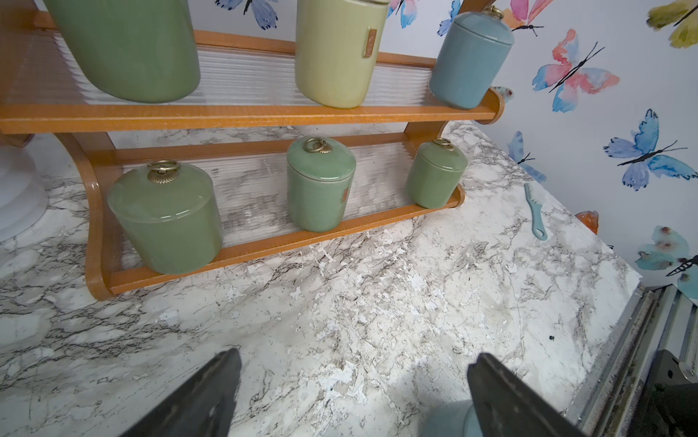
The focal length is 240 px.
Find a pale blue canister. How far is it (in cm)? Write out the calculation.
Location: (478, 41)
Edges: (444, 42), (498, 69)
Size in the image = sqrt((498 - 444)^2 + (69 - 42)^2) = 60 px
True size ≈ 7.1 cm
Depth = focal length * true size / size in the image = 240 * 7.1 / 60 = 28.4 cm
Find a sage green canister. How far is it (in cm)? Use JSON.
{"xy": [161, 199], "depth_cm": 19.8}
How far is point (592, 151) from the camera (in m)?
0.555
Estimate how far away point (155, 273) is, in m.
0.239
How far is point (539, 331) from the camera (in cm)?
35.3
